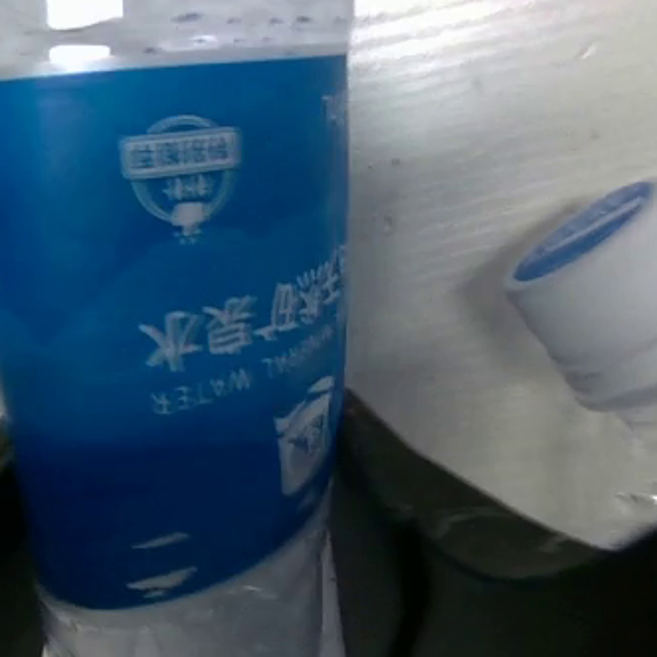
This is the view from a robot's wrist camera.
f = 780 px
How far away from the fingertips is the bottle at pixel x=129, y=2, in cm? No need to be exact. 8
